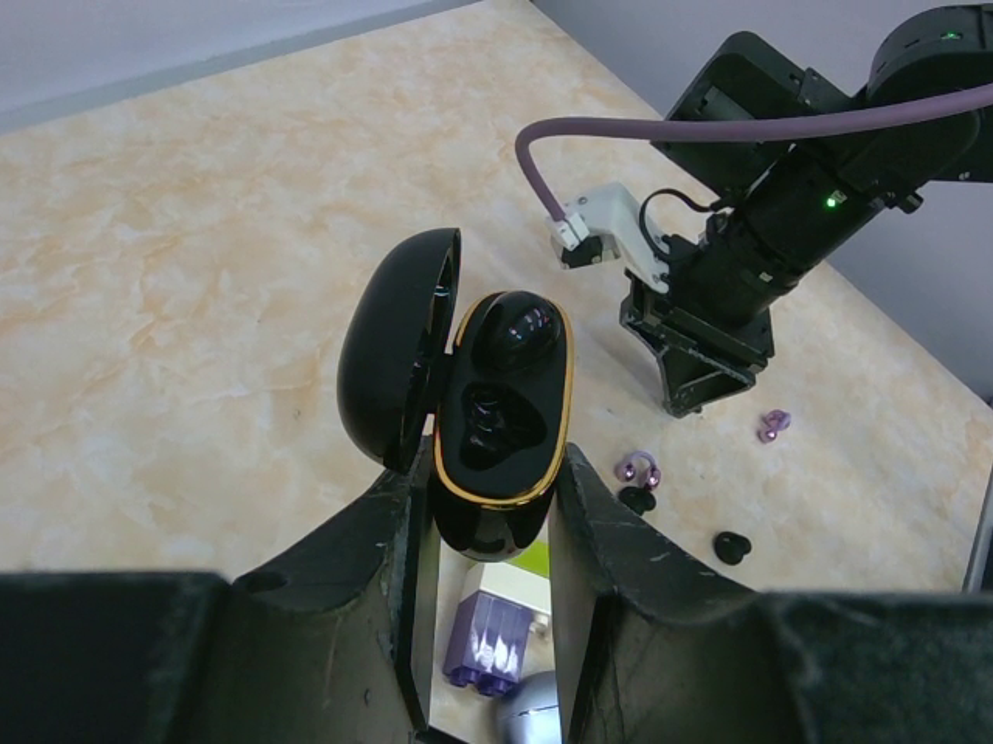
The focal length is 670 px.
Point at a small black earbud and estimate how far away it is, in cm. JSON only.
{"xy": [520, 332], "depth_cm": 12.1}
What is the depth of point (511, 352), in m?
0.120
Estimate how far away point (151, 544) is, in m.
0.333
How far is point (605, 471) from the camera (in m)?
0.463
